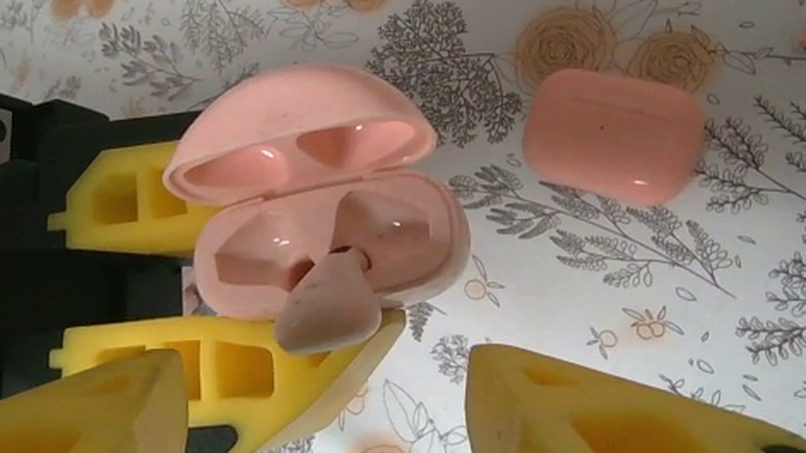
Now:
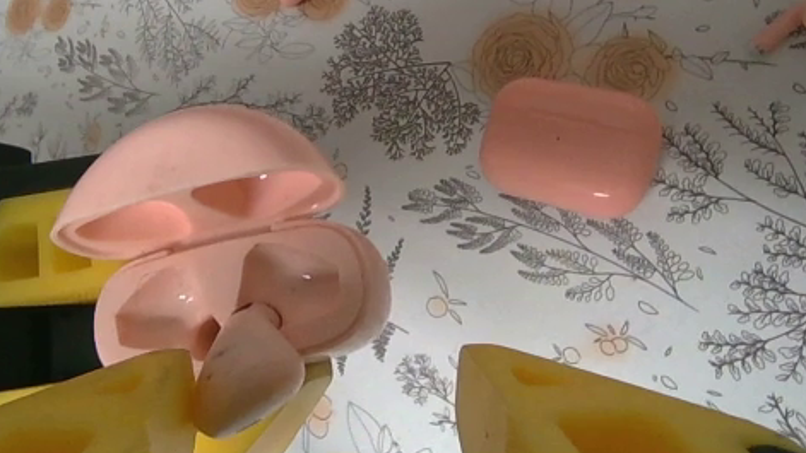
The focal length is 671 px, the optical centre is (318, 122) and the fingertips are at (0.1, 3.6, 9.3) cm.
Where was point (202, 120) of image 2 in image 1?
[306, 73]
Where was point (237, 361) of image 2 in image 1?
[324, 296]
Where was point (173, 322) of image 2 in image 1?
[267, 263]
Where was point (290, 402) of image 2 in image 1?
[369, 342]
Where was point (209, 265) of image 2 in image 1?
[303, 211]
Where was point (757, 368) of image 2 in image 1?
[794, 354]
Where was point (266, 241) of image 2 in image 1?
[359, 189]
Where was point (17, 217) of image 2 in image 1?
[118, 167]
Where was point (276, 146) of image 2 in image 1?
[376, 97]
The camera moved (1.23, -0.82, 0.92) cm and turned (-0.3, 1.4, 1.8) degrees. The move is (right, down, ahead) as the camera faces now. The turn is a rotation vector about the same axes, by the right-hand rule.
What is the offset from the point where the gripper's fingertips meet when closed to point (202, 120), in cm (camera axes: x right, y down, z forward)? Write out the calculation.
Match in image 1: (306, 73)
Lens distortion: small
Without the rotation = (306, 73) rotated by (0.3, -1.4, -1.8) degrees = (288, 70)
Disparity in x = 288 − 202 = 86 px
Pixels from centre = 288 − 318 = -30 px
Depth = (focal length × move right − pixels from centre × move ahead) / disparity = (671 × 1.23 − (-30) × 0.92) / 86 = (825.33 − (-27.6)) / 86 = 852.93 / 86 = 9.9 cm
Right of the camera = (x − centre x) × depth / focal length = (202 − 318) × 9.9 / 671 = -1.7 cm
Down from the camera = (y − centre y) × depth / focal length = (120 − 122) × 9.9 / 671 = 0.0 cm
From the fingertips = (right, down, depth) − fingertips = (-1.7, 0.0, 9.9) − (0.1, 3.6, 9.3) = (-1.8, -3.6, 0.6) cm
If I closed now, would that point be between the fingertips? no
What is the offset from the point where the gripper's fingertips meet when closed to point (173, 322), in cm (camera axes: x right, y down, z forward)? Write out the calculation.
Match in image 1: (267, 263)
Lens distortion: small
Without the rotation = (267, 263) rotated by (0.3, -1.4, -1.8) degrees = (255, 261)
Disparity in x = 255 − 173 = 82 px
Pixels from centre = 255 − 318 = -63 px
Depth = (focal length × move right − pixels from centre × move ahead) / disparity = (671 × 1.23 − (-63) × 0.92) / 82 = (825.33 − (-57.96)) / 82 = 883.29 / 82 = 10.8 cm
Right of the camera = (x − centre x) × depth / focal length = (173 − 318) × 10.8 / 671 = -2.3 cm
Down from the camera = (y − centre y) × depth / focal length = (322 − 122) × 10.8 / 671 = 3.2 cm
From the fingertips = (right, down, depth) − fingertips = (-2.3, 3.2, 10.8) − (0.1, 3.6, 9.3) = (-2.4, -0.4, 1.5) cm
If I closed now, would that point be between the fingertips? maybe
